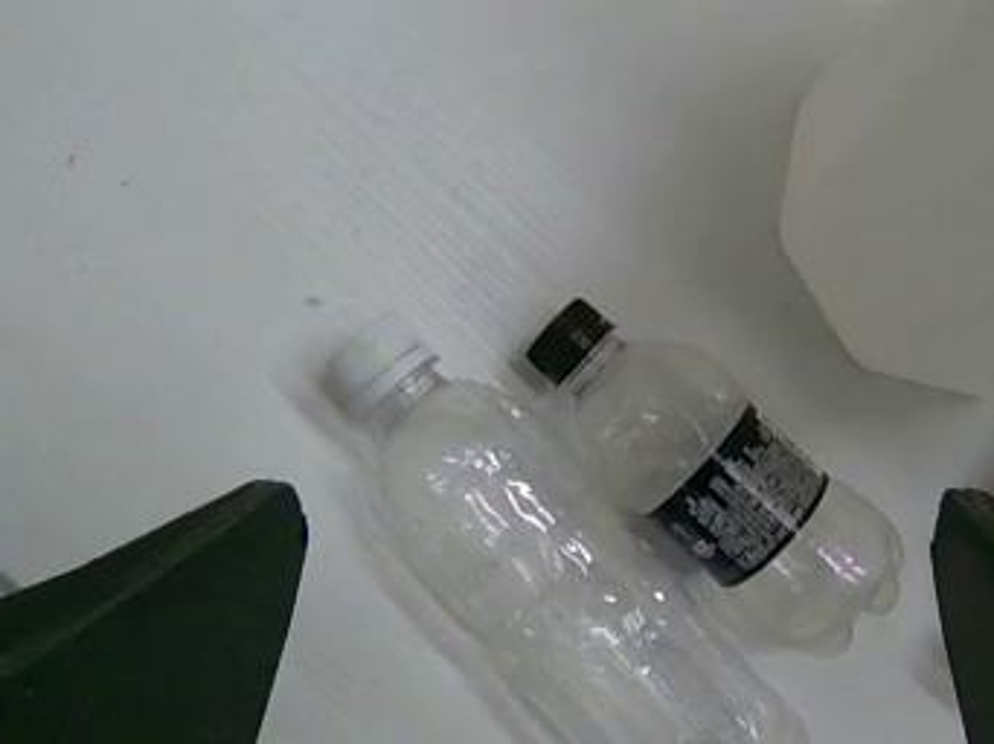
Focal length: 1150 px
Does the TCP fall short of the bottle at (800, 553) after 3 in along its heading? yes
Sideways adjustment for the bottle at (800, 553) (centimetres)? right by 5.6
